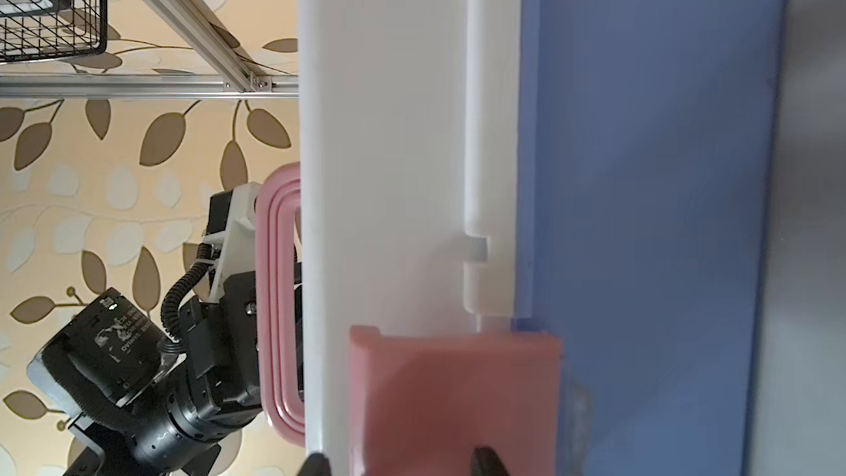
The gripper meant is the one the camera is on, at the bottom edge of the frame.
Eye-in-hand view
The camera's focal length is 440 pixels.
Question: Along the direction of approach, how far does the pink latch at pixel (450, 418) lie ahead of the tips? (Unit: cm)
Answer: Still 0.7 cm.

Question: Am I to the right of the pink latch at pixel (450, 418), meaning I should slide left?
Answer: No.

